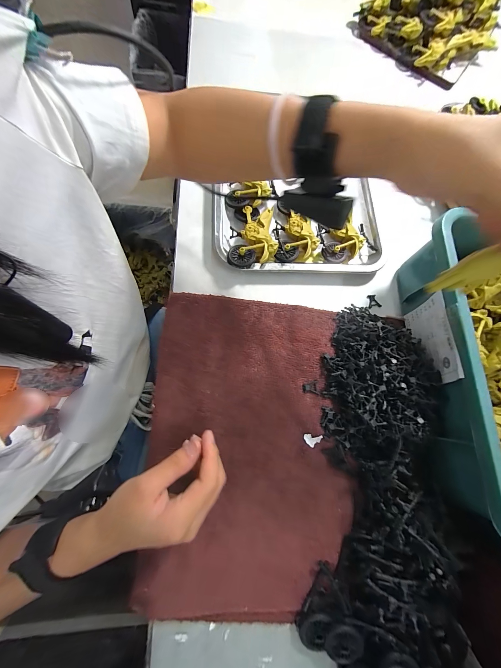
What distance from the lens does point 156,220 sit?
899mm

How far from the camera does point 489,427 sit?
0.232 metres

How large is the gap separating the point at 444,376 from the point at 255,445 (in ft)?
0.773

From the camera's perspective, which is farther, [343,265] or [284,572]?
[343,265]

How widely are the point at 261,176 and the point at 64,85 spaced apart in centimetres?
15.6

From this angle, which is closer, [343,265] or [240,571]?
[240,571]

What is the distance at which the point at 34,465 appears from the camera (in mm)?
213

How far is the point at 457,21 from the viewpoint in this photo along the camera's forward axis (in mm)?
480

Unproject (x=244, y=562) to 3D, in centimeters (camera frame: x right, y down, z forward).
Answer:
(-0.6, 24.5, 25.7)

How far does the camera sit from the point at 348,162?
19.2cm

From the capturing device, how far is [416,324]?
328 mm

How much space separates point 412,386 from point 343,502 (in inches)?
6.28

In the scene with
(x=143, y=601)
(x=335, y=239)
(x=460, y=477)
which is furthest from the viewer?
(x=335, y=239)

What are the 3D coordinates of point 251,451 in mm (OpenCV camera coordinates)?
(1, 139, 286)

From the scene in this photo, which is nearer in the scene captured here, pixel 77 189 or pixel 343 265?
pixel 77 189

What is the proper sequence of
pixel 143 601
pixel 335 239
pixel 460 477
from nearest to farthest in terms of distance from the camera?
pixel 143 601 → pixel 460 477 → pixel 335 239

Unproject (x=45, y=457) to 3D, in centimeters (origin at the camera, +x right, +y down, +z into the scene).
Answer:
(-18.9, 11.5, 22.2)

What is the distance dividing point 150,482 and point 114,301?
0.626 feet

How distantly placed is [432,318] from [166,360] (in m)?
0.339

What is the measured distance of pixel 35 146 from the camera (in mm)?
158

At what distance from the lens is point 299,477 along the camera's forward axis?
0.285 metres

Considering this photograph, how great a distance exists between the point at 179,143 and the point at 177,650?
48.3 centimetres

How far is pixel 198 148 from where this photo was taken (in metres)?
0.221
